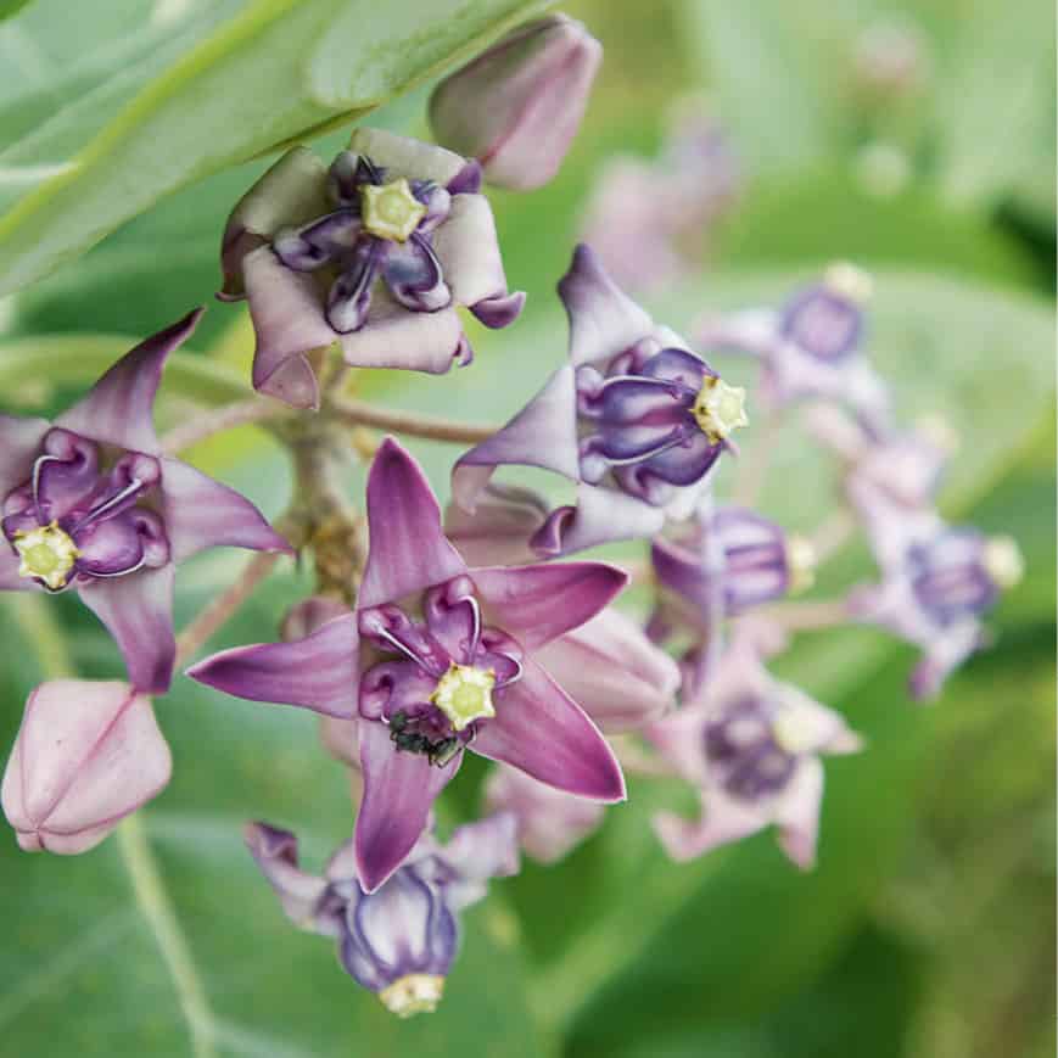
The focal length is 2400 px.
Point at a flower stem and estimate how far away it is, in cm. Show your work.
Pixel: (407, 423)
Edges: (326, 408), (491, 436)
Span in the image = sqrt((491 - 326)**2 + (436 - 408)**2) = 167 px
Physical span ~ 1.6 cm
Distance from the camera = focal length * physical span / span in the image = 2400 * 1.6 / 167 = 23.0 cm
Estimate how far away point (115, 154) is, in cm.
18.6
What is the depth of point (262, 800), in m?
0.29
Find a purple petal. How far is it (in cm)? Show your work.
Pixel: (392, 802)
Edges: (375, 889), (385, 726)
Span in the image = sqrt((385 - 375)**2 + (889 - 726)**2) = 163 px
Physical span ~ 1.4 cm
Distance from the camera = focal length * physical span / span in the image = 2400 * 1.4 / 163 = 20.6 cm
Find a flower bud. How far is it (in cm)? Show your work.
Pixel: (520, 101)
Edges: (471, 156), (585, 29)
Span in the image = sqrt((585 - 471)**2 + (156 - 29)**2) = 171 px
Physical span ~ 1.6 cm
Distance from the camera = focal length * physical span / span in the image = 2400 * 1.6 / 171 = 22.5 cm
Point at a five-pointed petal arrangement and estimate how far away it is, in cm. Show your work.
Pixel: (437, 669)
Edges: (339, 617), (623, 782)
Span in the image = sqrt((623 - 339)**2 + (782 - 617)**2) = 328 px
Physical span ~ 2.9 cm
Distance from the camera = focal length * physical span / span in the image = 2400 * 2.9 / 328 = 21.2 cm
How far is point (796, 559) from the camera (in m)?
0.25
